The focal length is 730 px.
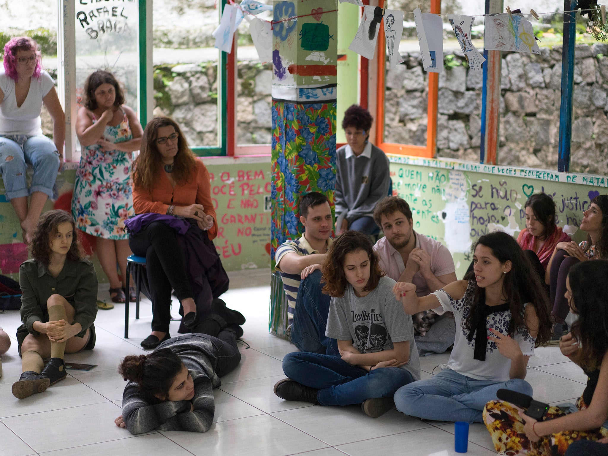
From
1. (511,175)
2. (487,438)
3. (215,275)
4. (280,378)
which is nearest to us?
(487,438)

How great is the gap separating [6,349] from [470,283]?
96.3 inches

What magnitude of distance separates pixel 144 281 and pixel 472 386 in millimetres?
2109

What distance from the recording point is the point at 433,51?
3.94 metres

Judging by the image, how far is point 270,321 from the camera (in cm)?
437

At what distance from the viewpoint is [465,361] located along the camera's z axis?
307 cm

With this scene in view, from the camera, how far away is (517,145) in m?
5.26

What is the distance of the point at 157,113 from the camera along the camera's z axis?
570 centimetres

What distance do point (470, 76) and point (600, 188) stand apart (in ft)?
5.08

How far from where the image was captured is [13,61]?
189 inches

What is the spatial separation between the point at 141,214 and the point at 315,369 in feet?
5.20

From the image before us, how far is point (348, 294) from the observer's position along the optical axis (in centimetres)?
321

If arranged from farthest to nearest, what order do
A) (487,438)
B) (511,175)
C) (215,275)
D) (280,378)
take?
(511,175) → (215,275) → (280,378) → (487,438)

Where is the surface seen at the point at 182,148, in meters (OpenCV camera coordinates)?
(-0.72, -0.47, 4.33)

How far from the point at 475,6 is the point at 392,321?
3.19 m

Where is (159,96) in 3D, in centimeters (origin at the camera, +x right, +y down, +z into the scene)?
(-112, -103, 571)

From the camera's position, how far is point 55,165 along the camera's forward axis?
16.2ft

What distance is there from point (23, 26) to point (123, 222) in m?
1.58

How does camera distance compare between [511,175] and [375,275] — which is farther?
[511,175]

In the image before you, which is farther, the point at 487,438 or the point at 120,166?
the point at 120,166

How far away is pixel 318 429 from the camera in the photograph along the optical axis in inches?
117

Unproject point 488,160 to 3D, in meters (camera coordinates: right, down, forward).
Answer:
(1.35, -0.49, 5.34)

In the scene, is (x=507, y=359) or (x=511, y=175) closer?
(x=507, y=359)
